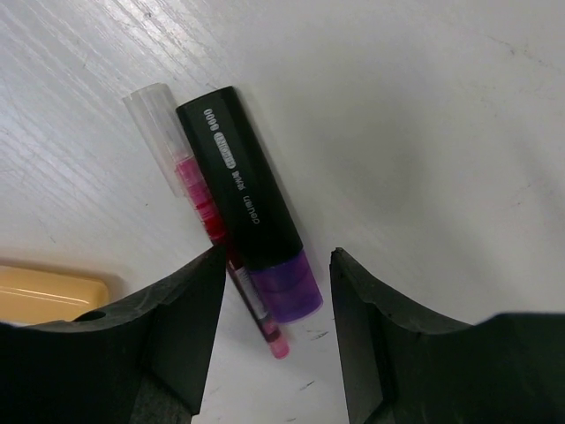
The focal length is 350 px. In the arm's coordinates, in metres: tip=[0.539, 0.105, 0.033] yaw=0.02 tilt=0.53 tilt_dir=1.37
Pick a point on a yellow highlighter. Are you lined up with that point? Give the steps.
Yellow highlighter: at (33, 296)
Going straight down, the gripper lands at: (276, 254)
Offset right in the picture ≈ -0.101 m
Offset up in the picture ≈ -0.013 m
Picture right, in the arm's axes = (cos(yaw), sin(yaw)) = (cos(0.02), sin(0.02)) = (1.000, 0.020)
Picture up, in the arm's axes = (-sin(yaw), cos(yaw)) = (-0.020, 1.000)
Move = offset right × picture right + offset up × picture up = -0.101 × (1.000, 0.020) + (-0.013) × (-0.020, 1.000) = (-0.101, -0.015) m
New position = tip + move = (0.539, 0.105) + (-0.101, -0.015) = (0.438, 0.090) m
Length of the move = √((-0.101)² + (-0.015)²) = 0.102 m
Lined up (within 0.02 m)? 0.102 ≥ 0.02, so no
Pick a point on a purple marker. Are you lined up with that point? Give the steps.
Purple marker: at (234, 167)
Going straight down, the gripper lands at: (276, 254)
Offset right in the picture ≈ -0.016 m
Offset up in the picture ≈ 0.039 m
Picture right, in the arm's axes = (cos(yaw), sin(yaw)) = (cos(0.02), sin(0.02)) = (1.000, 0.020)
Picture up, in the arm's axes = (-sin(yaw), cos(yaw)) = (-0.020, 1.000)
Move = offset right × picture right + offset up × picture up = -0.016 × (1.000, 0.020) + 0.039 × (-0.020, 1.000) = (-0.017, 0.039) m
New position = tip + move = (0.539, 0.105) + (-0.017, 0.039) = (0.522, 0.144) m
Length of the move = √((-0.017)² + 0.039²) = 0.043 m
Lined up (within 0.02 m)? 0.043 ≥ 0.02, so no
